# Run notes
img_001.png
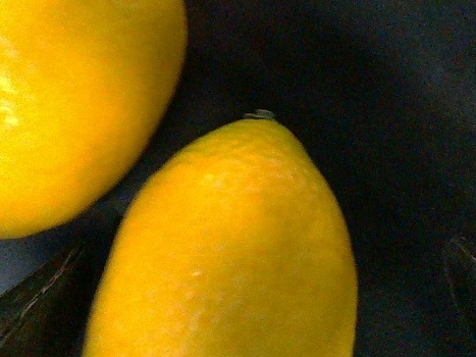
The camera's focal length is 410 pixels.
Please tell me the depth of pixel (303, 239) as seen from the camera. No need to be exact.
Estimated at 7 centimeters.
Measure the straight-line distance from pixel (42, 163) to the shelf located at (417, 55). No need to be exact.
roughly 13 centimeters
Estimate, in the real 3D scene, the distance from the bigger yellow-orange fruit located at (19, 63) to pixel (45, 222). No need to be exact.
4 centimeters
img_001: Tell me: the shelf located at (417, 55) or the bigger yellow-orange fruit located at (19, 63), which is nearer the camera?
The nearer one is the bigger yellow-orange fruit.
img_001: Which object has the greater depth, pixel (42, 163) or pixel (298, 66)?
Pixel (298, 66), it's more distant.
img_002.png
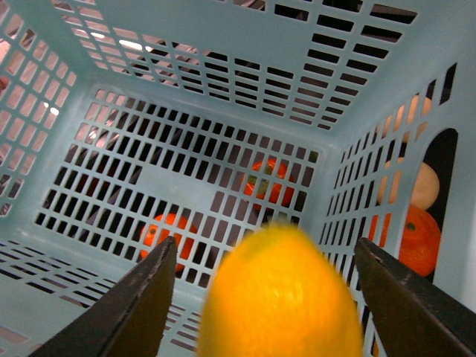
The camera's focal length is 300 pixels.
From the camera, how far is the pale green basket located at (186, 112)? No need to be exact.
Close to 36 centimeters.
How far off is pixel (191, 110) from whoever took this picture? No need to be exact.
Pixel (191, 110) sits about 36 centimeters away.
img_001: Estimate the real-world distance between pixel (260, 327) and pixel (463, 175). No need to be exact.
~11 centimeters
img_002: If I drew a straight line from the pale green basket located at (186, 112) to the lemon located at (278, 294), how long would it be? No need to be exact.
Around 30 centimeters, point to point.
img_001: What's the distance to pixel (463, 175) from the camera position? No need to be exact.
14 centimeters, roughly.
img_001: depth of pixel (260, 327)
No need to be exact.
Depth: 7 centimeters.
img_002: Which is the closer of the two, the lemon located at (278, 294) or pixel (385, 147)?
That's the lemon located at (278, 294).
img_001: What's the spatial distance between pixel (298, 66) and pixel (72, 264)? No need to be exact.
About 9 centimeters.
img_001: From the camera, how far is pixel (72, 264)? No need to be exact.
Its depth is about 8 centimeters.
